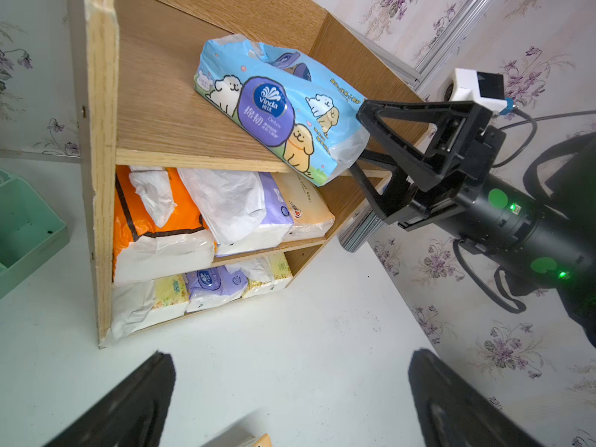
**Fingertips to the tissue pack at pixel [281, 105], what's the distance in centimeters? Number only.**
17.6

